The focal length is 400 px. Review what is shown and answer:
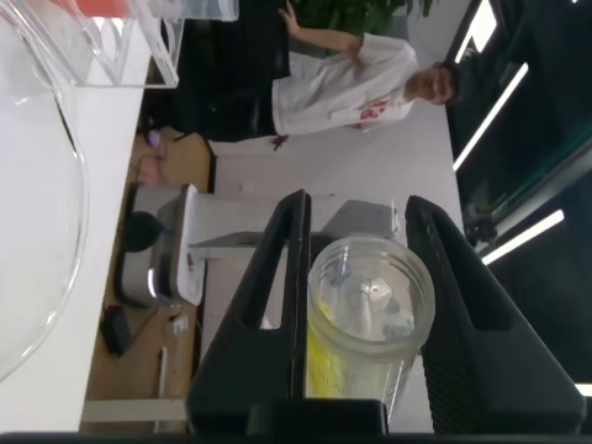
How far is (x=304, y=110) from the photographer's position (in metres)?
1.88

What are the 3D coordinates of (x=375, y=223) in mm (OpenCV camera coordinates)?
(396, 9, 1953)

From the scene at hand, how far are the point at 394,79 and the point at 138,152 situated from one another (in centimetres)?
131.7

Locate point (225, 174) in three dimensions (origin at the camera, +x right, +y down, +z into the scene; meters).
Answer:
(-0.608, -0.413, 3.558)

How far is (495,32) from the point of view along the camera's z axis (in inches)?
176.10

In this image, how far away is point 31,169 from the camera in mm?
261

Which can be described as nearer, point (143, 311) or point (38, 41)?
point (38, 41)

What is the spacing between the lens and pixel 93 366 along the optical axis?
165.0cm

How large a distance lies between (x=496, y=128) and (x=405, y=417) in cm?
393.1

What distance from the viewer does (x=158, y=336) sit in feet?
7.65

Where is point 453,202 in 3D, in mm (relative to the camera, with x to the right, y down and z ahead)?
(1365, -165, 3369)

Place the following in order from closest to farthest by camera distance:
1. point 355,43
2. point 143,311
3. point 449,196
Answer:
point 355,43 < point 143,311 < point 449,196

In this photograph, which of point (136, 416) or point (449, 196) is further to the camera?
point (449, 196)

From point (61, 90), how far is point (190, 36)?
1.31 metres

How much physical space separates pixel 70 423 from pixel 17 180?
175 mm

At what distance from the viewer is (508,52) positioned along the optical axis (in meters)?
4.57

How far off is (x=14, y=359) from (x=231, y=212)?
1.77 m

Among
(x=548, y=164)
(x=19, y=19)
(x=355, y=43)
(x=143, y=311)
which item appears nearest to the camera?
(x=19, y=19)

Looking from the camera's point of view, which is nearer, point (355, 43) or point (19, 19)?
point (19, 19)

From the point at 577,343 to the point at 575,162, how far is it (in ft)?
6.40

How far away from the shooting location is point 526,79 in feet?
14.12

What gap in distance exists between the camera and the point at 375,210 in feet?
6.50

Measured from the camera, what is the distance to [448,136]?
11.819 ft
